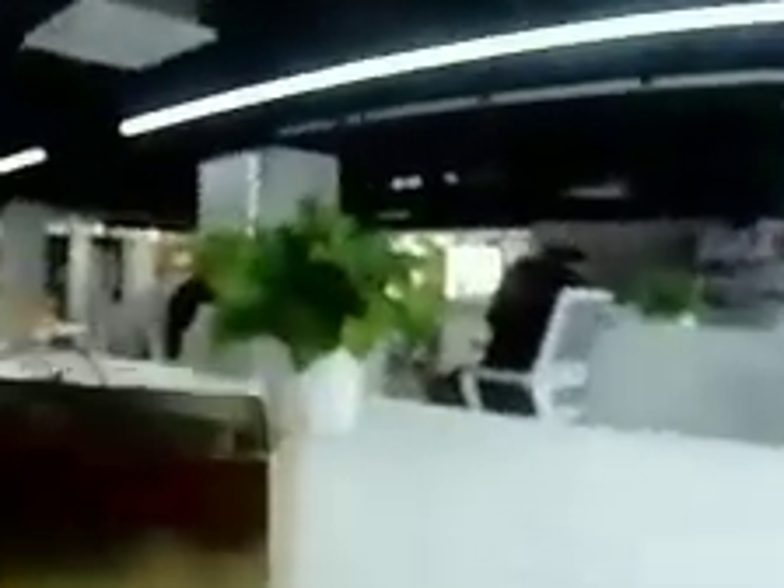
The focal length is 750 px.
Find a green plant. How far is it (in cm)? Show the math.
Pixel: (323, 285)
Endpoints: (216, 300), (437, 267)
Size in pixels = √((437 - 216)² + (300 - 267)²) = 223 px
True size ≈ 31.4 cm
Distance = focal length × true size / size in pixels = 750 × 31.4 / 223 = 105.6 cm
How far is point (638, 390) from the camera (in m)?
1.185
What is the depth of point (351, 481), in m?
0.784
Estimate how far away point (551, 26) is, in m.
3.875
